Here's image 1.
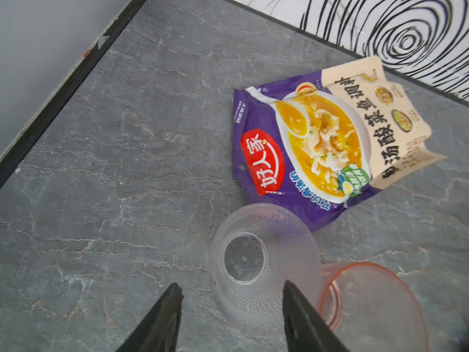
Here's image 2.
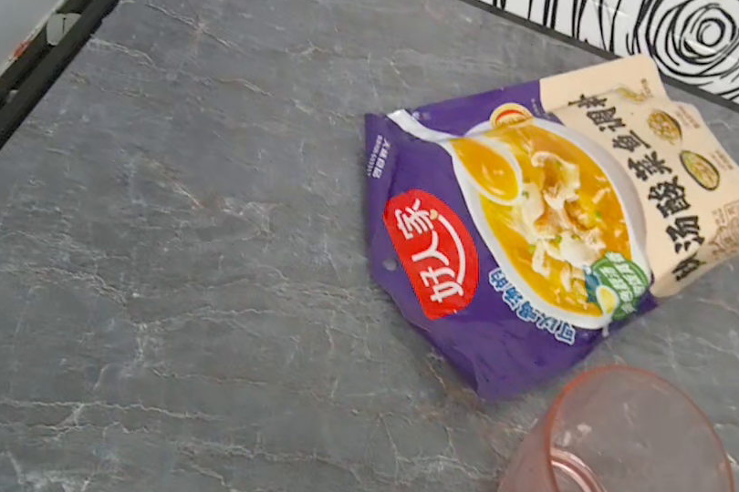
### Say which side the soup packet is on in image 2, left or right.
right

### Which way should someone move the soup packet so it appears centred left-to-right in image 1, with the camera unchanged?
left

